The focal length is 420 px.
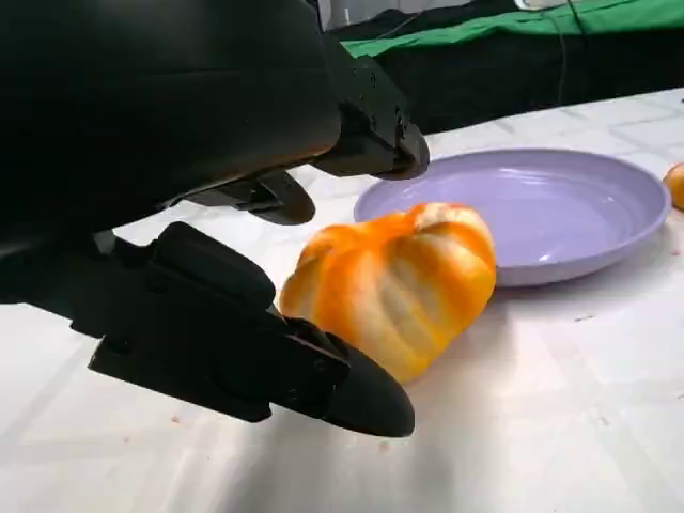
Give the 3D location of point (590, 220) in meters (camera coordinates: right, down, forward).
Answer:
(0.163, -0.025, 0.281)

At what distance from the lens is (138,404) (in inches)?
8.36

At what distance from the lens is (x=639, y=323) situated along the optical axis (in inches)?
7.86

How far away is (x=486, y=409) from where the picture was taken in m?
0.173

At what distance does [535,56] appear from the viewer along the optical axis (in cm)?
75.6

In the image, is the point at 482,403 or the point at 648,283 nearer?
the point at 482,403

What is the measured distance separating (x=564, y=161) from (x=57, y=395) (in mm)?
380

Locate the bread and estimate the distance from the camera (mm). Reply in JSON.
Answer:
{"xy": [395, 283], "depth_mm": 161}

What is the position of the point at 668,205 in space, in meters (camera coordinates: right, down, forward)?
(0.183, -0.030, 0.237)

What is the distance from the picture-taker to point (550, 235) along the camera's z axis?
277 millimetres

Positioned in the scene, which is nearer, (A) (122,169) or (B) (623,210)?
(A) (122,169)

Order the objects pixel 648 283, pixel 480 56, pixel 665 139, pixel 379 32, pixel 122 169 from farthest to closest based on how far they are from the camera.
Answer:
pixel 379 32
pixel 480 56
pixel 665 139
pixel 648 283
pixel 122 169

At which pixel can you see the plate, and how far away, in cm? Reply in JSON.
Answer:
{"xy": [556, 204], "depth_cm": 31.0}

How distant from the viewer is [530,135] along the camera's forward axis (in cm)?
48.4

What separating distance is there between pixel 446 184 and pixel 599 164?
0.116 meters

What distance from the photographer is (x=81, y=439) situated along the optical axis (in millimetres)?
198

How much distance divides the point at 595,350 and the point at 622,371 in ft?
0.048

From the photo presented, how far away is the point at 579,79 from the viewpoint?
76.8cm

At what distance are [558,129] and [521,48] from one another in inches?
14.11
